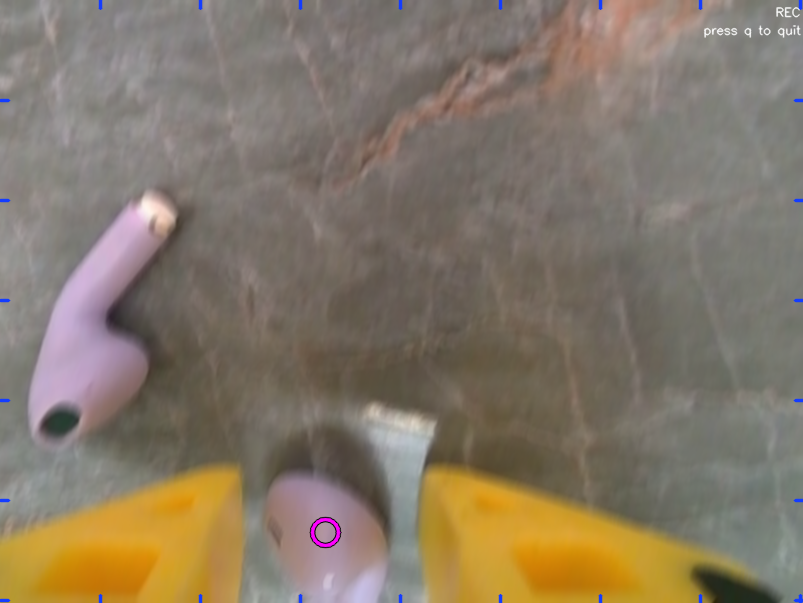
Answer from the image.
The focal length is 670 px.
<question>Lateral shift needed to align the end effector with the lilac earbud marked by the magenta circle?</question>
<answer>It's 1 mm to the left.</answer>
